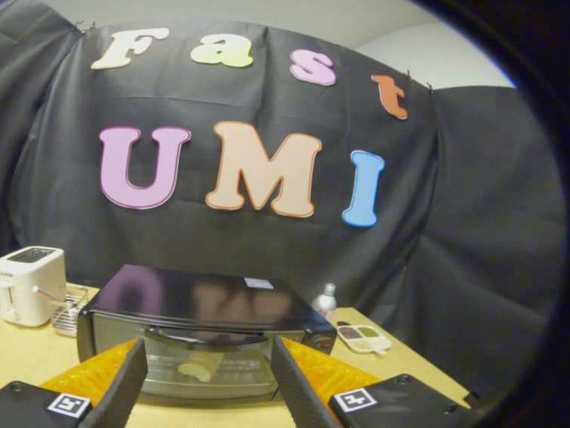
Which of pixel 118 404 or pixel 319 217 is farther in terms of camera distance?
pixel 319 217

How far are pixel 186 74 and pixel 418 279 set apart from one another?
4.275ft

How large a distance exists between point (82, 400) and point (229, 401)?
14.33 inches

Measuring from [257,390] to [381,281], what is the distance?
81.2 cm

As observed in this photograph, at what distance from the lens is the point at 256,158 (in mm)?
770

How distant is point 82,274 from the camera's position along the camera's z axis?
0.612 m

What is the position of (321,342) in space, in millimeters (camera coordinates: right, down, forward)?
(63, 195, 300)

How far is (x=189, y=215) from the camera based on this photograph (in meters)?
0.720

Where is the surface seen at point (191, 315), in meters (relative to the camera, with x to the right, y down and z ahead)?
(-0.109, 0.143, 0.265)

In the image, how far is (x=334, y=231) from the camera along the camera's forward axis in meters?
0.875

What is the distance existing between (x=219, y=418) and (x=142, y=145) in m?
0.841

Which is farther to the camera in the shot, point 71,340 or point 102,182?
point 102,182

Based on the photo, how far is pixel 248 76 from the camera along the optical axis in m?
0.769

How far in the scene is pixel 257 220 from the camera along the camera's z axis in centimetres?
78.3

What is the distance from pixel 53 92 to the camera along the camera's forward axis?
0.522 metres

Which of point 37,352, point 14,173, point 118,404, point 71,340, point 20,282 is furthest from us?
point 14,173

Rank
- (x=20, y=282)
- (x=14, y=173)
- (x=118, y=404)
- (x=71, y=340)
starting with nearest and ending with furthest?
(x=118, y=404) → (x=20, y=282) → (x=71, y=340) → (x=14, y=173)

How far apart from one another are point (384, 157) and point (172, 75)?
0.859 metres

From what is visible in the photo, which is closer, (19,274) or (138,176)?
(19,274)

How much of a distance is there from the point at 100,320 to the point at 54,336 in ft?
1.033

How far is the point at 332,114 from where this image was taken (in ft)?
2.813

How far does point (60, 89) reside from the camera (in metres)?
0.538

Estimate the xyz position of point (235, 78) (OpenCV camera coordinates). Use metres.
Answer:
(-0.128, -0.562, 0.756)
